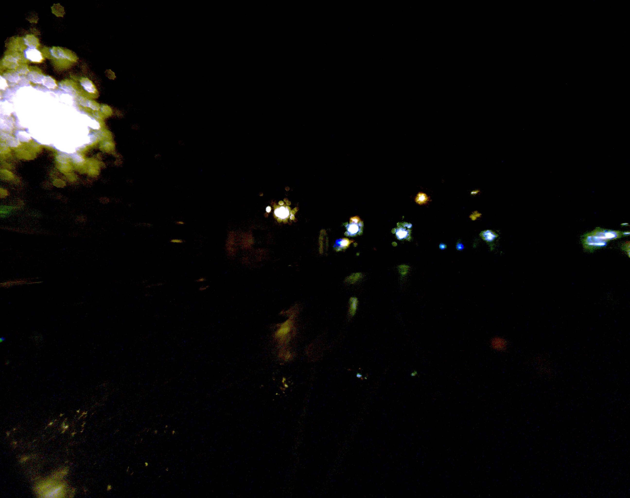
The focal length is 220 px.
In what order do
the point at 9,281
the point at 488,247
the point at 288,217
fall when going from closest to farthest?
the point at 9,281 → the point at 288,217 → the point at 488,247

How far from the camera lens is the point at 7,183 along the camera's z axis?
4.98m

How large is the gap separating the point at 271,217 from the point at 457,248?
34482 millimetres

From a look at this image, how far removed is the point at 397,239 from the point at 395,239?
18.2 inches

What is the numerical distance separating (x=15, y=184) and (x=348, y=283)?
35.0ft

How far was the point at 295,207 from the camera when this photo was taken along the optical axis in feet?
59.1

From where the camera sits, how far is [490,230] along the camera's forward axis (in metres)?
33.4

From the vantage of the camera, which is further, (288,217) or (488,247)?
(488,247)

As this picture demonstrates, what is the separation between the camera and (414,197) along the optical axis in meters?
45.0

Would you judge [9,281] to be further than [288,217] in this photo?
No

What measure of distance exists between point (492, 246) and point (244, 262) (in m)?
38.1

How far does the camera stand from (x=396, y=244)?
4973 centimetres

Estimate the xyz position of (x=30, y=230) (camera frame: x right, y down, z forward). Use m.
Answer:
(-6.94, -0.51, 5.37)

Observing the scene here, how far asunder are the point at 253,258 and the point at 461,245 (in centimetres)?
3568

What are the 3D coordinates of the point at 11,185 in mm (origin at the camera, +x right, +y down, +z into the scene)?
(-6960, -1509, 5057)

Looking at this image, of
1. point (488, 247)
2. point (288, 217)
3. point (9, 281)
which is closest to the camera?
point (9, 281)

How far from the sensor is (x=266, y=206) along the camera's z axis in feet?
50.0

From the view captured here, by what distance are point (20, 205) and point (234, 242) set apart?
8.03 meters

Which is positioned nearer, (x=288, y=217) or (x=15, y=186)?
(x=15, y=186)

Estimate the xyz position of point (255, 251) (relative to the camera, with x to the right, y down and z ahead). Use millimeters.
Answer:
(-3898, 3, 14157)

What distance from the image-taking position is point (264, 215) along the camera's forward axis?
15.1m

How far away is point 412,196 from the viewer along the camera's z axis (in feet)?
150

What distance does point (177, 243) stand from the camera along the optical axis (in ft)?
31.7
